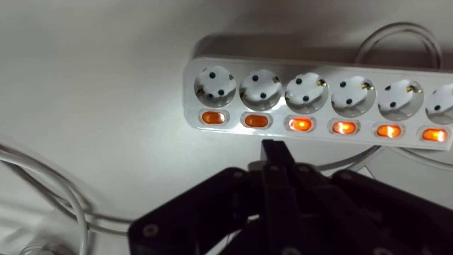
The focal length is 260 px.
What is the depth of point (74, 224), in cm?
35.3
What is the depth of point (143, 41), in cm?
26.7
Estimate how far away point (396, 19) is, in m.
0.257
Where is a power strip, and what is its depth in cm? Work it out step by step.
Position in the image: (322, 120)
Opposite edges: (315, 140), (321, 65)
Size in pixels = √((321 − 315)² + (140 − 65)²) = 75 px
Physical size ≈ 7.1 cm
Depth = focal length × physical size ÷ size in pixels = 260 × 7.1 ÷ 75 = 24.6 cm
